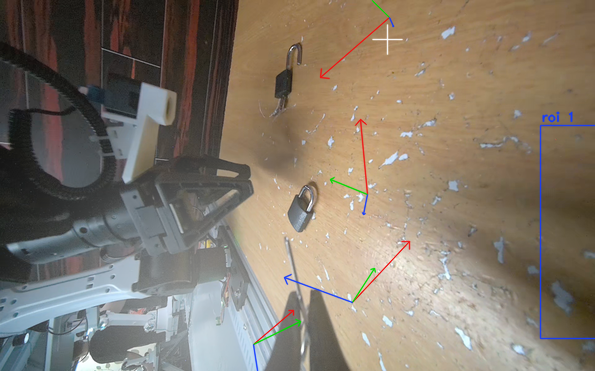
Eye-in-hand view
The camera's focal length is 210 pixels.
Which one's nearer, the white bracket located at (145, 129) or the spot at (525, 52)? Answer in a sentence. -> It looks like the spot at (525, 52) is nearer.
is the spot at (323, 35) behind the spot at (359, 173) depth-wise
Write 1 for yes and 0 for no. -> 1
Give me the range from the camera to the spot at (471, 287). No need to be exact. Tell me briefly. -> 5 inches from the camera.
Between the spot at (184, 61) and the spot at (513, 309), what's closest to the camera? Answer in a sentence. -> The spot at (513, 309) sits closer.
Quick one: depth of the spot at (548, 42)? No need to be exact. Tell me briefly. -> 4 inches, roughly.
